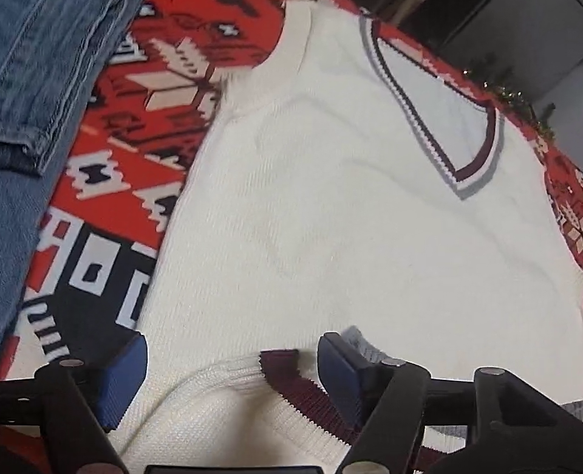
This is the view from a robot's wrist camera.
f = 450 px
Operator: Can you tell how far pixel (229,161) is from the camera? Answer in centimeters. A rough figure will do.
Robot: 25
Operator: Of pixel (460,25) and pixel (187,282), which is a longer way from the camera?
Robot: pixel (460,25)
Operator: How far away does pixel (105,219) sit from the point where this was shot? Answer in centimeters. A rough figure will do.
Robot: 21
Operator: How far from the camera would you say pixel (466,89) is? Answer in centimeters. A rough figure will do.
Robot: 51
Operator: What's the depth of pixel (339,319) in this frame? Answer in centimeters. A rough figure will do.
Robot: 24
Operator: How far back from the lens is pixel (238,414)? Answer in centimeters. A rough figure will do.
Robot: 19
